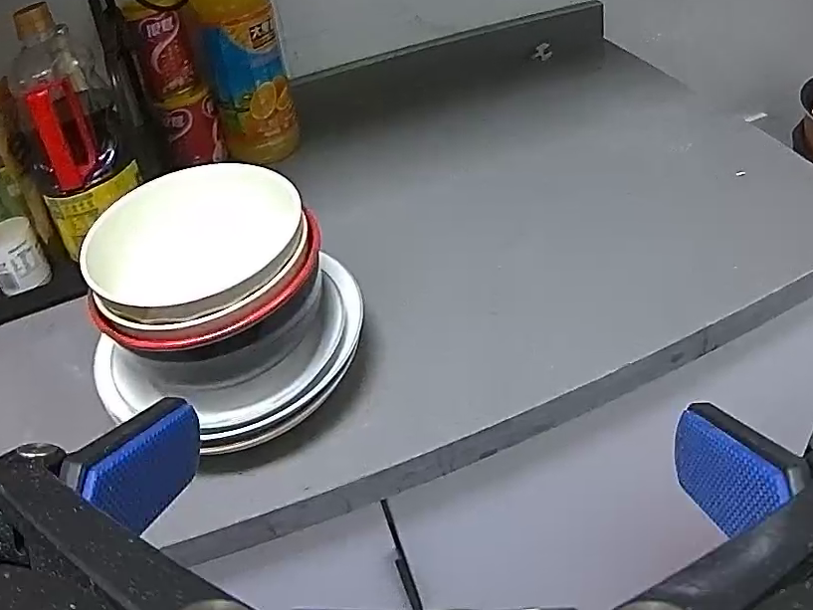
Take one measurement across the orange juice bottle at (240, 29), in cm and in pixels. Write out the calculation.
Physical size ~ 7.4 cm
Endpoints: (201, 39), (275, 21)
Apparent size = sqrt((275 - 201)**2 + (39 - 21)**2) = 76 px
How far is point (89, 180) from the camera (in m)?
0.568
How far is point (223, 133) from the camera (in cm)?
74.6
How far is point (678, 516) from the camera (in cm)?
67.4
